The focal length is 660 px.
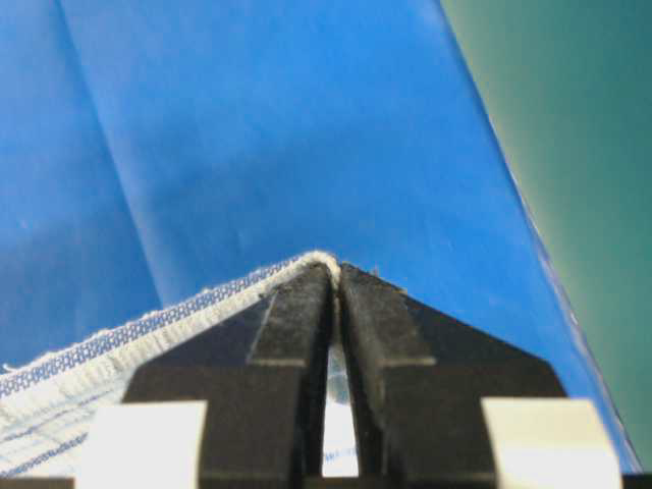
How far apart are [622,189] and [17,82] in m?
0.275

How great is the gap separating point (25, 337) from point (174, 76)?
12.6 centimetres

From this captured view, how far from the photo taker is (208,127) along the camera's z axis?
28.8 cm

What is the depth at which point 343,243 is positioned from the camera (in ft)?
0.941

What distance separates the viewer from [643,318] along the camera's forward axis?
0.300 meters

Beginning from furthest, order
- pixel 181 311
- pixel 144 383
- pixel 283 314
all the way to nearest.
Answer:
pixel 181 311 > pixel 283 314 > pixel 144 383

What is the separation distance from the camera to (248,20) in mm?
301

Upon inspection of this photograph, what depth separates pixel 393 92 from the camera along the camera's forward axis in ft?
1.010

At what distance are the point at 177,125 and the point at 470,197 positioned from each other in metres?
0.136

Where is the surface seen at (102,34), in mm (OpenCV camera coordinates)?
(-96, -96, 287)

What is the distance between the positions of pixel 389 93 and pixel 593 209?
110 millimetres

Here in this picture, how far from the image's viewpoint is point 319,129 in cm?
29.7

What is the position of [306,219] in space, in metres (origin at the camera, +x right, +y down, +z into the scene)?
(-0.007, -0.014, 0.286)

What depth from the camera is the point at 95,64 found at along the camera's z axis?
0.931 feet

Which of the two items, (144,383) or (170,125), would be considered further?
(170,125)

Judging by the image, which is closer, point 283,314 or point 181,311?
point 283,314

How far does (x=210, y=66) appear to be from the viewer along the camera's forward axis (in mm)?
294

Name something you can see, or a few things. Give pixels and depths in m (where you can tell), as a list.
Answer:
- white hem (324, 261)
- green backdrop (571, 122): 0.313 m
